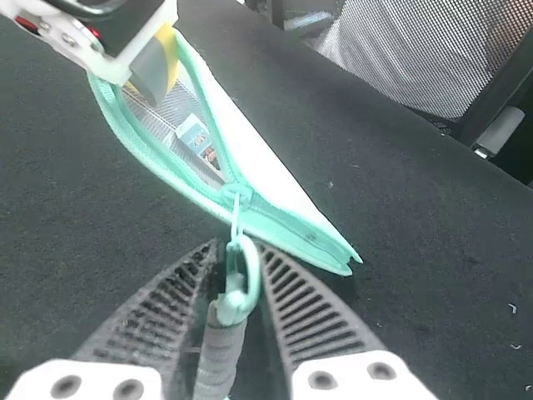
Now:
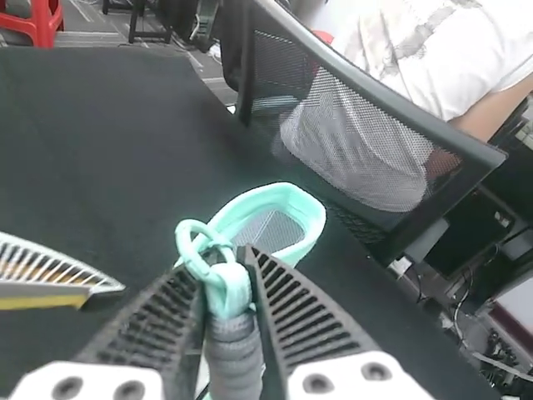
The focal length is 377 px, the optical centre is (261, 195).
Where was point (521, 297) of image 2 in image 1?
out of view
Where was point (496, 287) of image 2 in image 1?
out of view
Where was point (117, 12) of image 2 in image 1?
out of view
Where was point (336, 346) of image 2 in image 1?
on the gripper
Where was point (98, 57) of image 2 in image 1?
out of view
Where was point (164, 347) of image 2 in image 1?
on the gripper
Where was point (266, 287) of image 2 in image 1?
on the gripper
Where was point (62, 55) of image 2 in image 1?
out of view
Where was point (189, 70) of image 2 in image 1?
out of view
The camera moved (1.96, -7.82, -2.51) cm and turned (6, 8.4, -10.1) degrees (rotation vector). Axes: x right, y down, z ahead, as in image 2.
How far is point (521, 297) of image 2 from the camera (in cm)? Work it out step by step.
Same point in image 1: out of view, so can't triangulate
Estimated depth ~ 118.3 cm
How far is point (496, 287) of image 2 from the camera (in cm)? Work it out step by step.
Same point in image 1: out of view, so can't triangulate
Estimated depth ~ 115.9 cm
